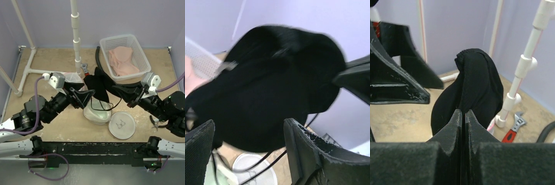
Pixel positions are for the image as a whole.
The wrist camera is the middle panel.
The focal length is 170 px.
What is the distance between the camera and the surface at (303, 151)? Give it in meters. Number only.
0.103
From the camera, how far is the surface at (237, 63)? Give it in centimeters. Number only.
15.8
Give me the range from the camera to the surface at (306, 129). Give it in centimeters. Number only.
12.0
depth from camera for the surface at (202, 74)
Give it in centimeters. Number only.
70.5
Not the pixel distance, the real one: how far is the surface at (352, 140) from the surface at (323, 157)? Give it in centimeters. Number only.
77.6
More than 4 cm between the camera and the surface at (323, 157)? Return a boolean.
true
